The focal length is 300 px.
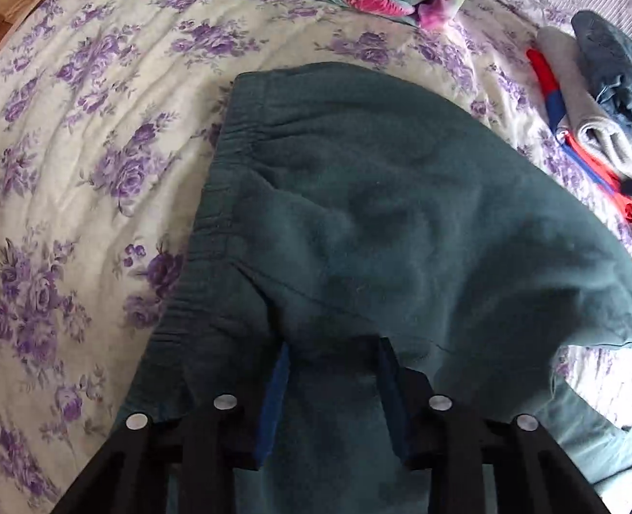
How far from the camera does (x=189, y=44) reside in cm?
13.7

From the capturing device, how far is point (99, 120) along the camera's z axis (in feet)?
0.39

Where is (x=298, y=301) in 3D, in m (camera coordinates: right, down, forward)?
(-0.007, 0.017, 0.110)

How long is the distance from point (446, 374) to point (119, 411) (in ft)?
0.48

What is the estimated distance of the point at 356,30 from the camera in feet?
0.52

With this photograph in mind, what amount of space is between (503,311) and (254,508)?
0.508ft

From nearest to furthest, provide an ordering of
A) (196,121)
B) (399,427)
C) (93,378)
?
(399,427) → (93,378) → (196,121)

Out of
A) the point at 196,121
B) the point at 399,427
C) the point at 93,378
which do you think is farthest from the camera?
the point at 196,121

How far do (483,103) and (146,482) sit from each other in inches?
10.61

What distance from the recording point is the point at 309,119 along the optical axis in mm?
130

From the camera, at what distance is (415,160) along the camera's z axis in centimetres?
13.5

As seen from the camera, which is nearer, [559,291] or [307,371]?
[307,371]

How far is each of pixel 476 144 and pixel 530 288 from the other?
9.0 cm

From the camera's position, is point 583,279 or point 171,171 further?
point 583,279

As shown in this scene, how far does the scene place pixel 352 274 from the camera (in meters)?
0.12

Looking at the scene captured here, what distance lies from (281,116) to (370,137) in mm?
43

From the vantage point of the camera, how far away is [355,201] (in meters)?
0.12

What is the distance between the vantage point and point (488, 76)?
0.19 metres

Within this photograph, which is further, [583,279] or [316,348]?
[583,279]

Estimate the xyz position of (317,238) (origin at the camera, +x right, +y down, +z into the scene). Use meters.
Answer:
(0.000, -0.007, 0.117)

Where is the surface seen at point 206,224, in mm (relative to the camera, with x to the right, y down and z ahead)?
(-43, -13, 112)

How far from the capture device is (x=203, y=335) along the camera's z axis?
0.10m

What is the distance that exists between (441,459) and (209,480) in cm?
5.3
